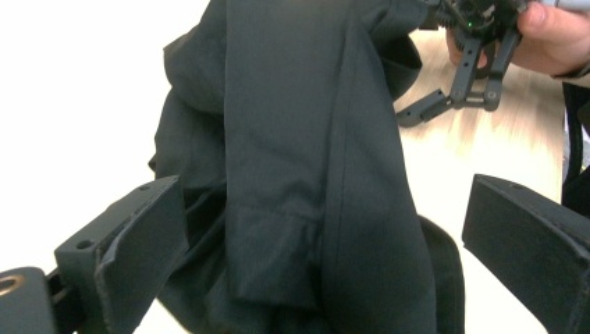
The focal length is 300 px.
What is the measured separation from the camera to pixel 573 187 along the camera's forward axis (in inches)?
14.03

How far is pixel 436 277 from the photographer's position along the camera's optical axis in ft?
0.565

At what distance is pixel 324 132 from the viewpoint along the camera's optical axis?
0.115 metres

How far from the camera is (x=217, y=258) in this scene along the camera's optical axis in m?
0.132

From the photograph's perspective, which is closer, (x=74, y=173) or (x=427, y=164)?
(x=74, y=173)

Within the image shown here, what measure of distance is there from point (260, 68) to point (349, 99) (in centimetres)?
3.8

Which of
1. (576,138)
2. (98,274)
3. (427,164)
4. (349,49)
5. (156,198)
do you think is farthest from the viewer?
(576,138)

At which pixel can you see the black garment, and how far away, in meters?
(299, 160), 0.112 meters

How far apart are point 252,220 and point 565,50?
0.933ft

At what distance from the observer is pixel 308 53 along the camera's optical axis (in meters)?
0.125

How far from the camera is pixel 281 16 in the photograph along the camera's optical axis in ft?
0.419

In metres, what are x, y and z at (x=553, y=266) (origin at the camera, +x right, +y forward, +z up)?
(0.056, 0.065, -0.022)

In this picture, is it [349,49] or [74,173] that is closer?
[349,49]

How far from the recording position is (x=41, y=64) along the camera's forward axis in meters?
0.219

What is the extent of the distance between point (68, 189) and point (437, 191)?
0.254 m

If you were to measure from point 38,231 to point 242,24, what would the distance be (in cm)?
15.8

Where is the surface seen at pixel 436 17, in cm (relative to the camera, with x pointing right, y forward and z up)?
(11.6, 24.7, 12.4)

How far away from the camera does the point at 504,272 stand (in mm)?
79
